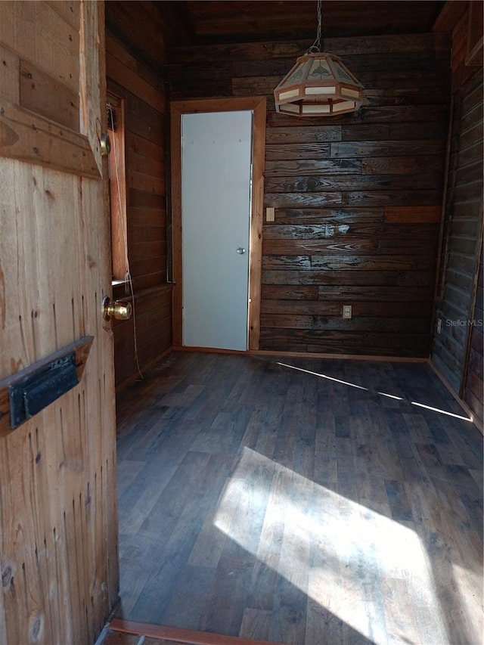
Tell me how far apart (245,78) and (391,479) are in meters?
3.44

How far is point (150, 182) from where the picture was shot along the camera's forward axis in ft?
13.3

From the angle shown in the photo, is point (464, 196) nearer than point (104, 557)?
No

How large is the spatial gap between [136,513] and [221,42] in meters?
4.01

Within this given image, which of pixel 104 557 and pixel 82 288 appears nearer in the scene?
pixel 82 288

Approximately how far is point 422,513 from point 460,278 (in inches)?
81.2

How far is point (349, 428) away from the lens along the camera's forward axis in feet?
9.65

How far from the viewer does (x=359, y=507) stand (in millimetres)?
2109

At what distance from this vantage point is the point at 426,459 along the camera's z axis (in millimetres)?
2551

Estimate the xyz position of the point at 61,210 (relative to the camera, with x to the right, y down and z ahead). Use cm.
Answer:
(-40, -25, 109)

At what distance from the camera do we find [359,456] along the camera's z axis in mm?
2578

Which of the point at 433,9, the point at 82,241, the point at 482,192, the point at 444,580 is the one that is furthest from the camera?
the point at 433,9

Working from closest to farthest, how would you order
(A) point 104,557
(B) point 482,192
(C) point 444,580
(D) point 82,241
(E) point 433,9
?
(D) point 82,241, (A) point 104,557, (C) point 444,580, (B) point 482,192, (E) point 433,9

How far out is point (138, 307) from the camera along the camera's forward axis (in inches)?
149

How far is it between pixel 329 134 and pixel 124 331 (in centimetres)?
235

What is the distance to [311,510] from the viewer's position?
2088 millimetres

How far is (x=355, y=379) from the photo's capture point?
3.88m

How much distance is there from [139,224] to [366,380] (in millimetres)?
2133

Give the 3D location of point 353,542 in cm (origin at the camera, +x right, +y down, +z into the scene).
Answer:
(42, 83, 188)

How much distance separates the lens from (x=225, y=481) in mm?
2314

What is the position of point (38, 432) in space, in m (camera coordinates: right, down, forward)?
(-0.42, 0.23, 1.03)

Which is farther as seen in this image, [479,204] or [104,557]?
[479,204]

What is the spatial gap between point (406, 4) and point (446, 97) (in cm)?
77
